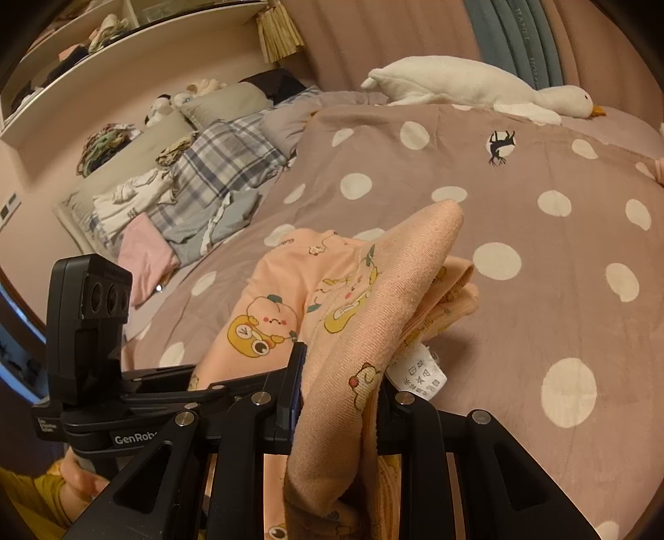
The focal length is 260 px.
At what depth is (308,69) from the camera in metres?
1.17

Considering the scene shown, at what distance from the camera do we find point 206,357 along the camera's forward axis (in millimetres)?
147

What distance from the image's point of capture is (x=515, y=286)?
0.24 meters

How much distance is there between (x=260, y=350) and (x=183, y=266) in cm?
54.9

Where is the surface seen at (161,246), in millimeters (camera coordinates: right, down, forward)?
(-456, -106, 573)

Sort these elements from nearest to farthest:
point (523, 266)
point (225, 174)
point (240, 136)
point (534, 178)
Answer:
point (523, 266) < point (534, 178) < point (225, 174) < point (240, 136)

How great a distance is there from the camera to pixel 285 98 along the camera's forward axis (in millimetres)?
1028

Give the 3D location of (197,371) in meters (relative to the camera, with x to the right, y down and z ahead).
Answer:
(-0.088, 0.055, 0.145)

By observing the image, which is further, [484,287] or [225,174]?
[225,174]

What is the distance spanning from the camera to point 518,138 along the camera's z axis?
348mm

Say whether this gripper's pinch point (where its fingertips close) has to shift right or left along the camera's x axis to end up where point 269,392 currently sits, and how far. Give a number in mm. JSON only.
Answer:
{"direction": "left", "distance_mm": 23}

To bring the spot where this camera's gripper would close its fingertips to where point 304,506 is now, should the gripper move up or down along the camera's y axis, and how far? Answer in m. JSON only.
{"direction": "down", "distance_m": 0.040}

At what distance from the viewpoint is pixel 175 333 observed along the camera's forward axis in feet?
1.29

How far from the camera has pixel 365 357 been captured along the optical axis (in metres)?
0.08

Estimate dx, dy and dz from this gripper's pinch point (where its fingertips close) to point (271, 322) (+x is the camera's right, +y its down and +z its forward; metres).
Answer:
(-0.040, -0.012, 0.035)

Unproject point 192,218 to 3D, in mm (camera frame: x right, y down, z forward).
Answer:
(-411, -201, 664)

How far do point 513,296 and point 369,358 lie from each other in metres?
0.24

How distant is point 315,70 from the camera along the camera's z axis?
1167 mm

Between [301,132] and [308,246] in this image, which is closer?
[308,246]

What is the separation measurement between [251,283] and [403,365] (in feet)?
0.41

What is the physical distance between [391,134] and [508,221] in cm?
32.6

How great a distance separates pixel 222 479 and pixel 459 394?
20.2 cm

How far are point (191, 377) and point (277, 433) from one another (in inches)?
4.43

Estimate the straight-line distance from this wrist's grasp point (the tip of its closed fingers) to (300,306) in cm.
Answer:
5.7

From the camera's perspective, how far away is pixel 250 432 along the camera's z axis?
0.06m

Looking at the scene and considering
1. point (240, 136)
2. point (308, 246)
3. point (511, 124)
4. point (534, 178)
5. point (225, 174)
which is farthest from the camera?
point (240, 136)

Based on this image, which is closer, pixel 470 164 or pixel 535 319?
pixel 535 319
